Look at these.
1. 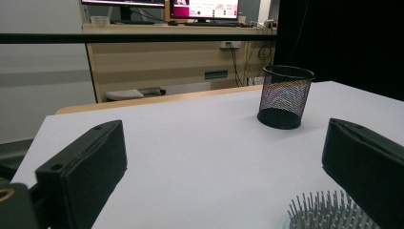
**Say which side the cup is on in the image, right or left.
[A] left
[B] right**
B

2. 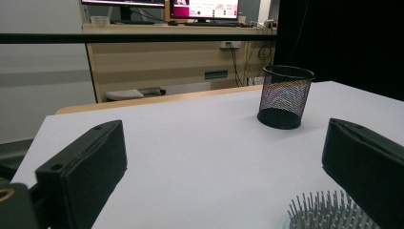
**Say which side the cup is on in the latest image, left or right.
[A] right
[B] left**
A

